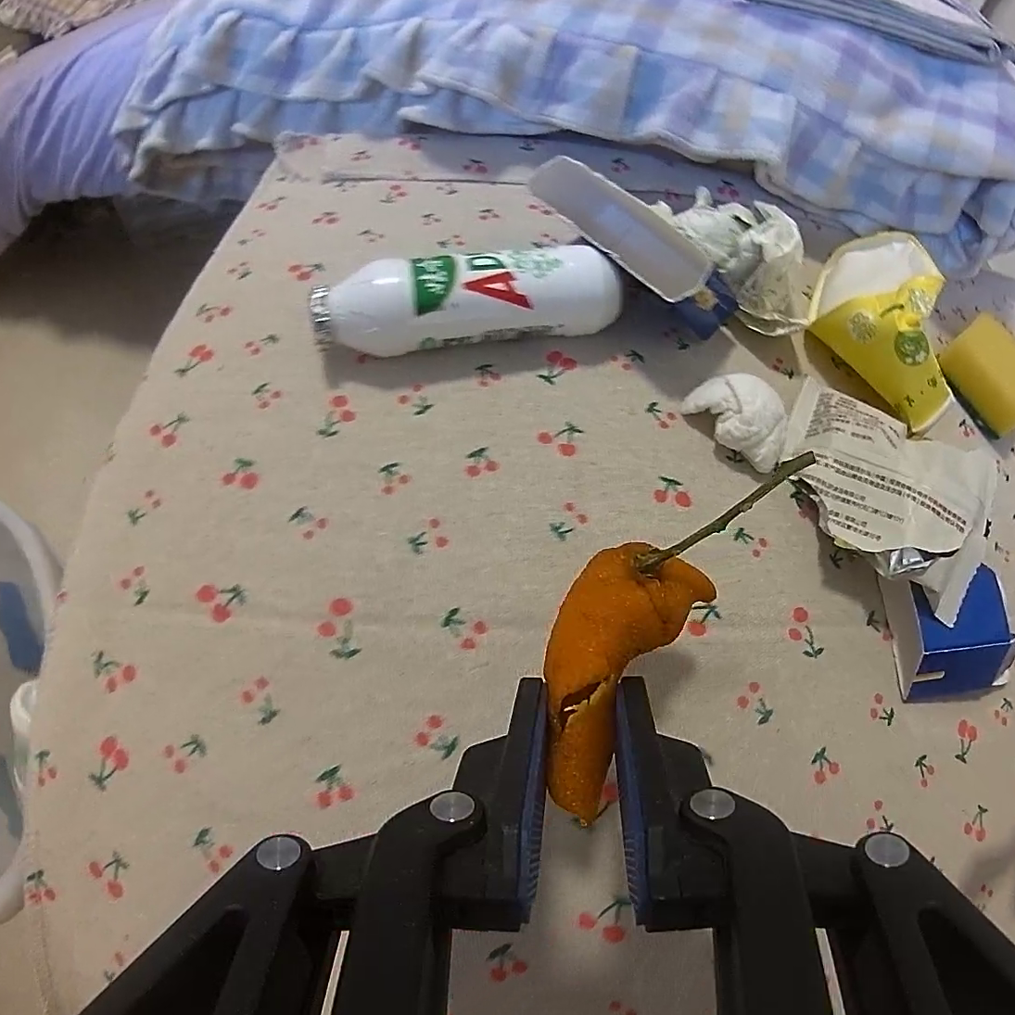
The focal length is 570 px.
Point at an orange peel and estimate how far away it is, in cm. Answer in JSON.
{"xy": [616, 629], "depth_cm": 11.1}
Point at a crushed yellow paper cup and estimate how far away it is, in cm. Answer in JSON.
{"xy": [884, 334], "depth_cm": 21.0}
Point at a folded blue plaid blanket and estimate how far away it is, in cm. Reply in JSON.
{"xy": [602, 65], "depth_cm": 22.3}
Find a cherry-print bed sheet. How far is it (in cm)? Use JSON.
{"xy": [323, 481], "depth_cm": 17.7}
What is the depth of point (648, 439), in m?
0.21
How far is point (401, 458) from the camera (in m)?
0.19
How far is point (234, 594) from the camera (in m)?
0.15
